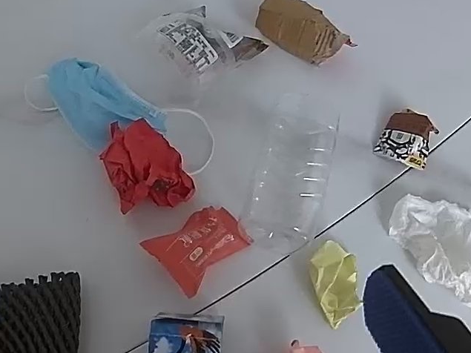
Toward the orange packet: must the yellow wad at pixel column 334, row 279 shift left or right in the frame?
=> left
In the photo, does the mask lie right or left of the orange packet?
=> left
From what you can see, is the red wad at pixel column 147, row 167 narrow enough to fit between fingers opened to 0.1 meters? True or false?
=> true
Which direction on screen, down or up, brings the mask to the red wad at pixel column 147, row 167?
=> down
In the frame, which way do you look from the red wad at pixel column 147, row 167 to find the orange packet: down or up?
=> down
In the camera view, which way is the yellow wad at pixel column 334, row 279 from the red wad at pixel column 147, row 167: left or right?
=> right
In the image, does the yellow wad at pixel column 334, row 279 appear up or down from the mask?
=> down
